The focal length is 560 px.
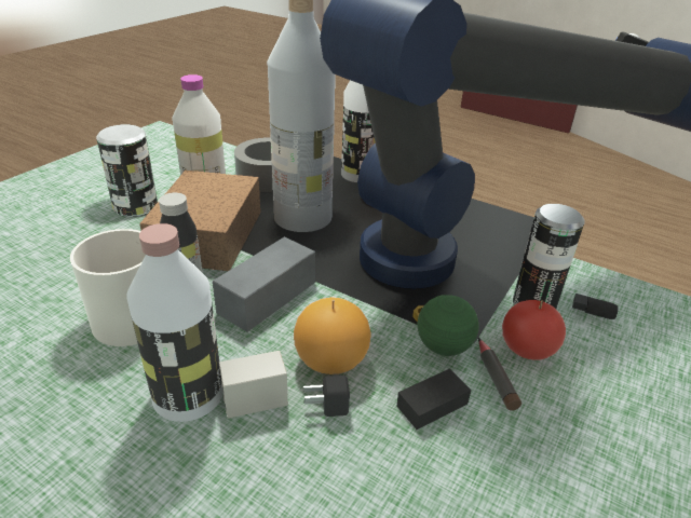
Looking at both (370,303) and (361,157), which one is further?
(361,157)

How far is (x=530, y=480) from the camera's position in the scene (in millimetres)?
503

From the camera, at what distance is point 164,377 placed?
507mm

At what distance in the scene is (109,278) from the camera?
0.569m

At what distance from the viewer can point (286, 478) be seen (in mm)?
496

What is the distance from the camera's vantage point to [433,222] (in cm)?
67.1

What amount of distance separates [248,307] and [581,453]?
1.207 feet

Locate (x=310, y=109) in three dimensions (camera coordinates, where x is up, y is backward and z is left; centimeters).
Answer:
(19.2, -72.2, 4.5)

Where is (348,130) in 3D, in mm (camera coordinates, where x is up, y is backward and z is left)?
(210, -916, -4)

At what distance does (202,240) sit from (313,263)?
14.6 cm

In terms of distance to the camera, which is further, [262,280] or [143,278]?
[262,280]

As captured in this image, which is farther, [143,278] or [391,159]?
[391,159]

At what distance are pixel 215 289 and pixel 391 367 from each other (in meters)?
0.219

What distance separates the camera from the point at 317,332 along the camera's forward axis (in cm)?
55.7

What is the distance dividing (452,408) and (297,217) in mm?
372

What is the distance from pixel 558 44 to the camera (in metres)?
0.599

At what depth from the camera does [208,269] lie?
0.744 meters
